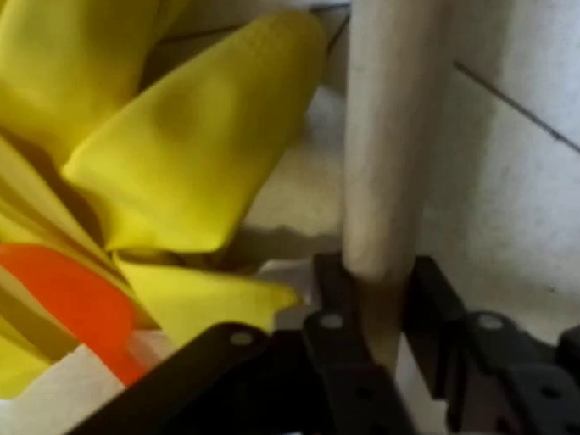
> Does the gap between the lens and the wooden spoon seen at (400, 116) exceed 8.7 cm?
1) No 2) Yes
2) Yes
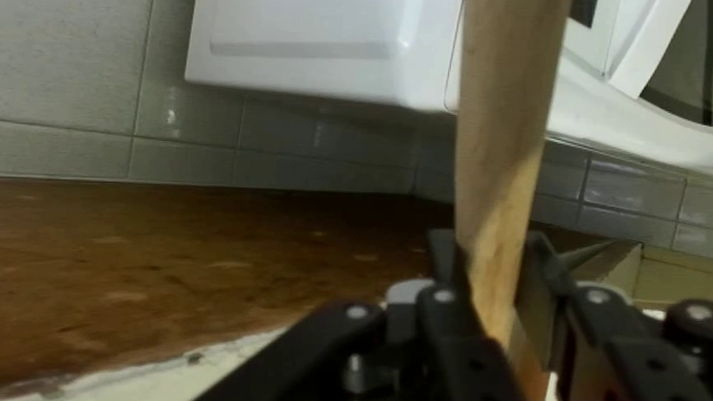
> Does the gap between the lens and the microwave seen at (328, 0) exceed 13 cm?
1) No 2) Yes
2) Yes
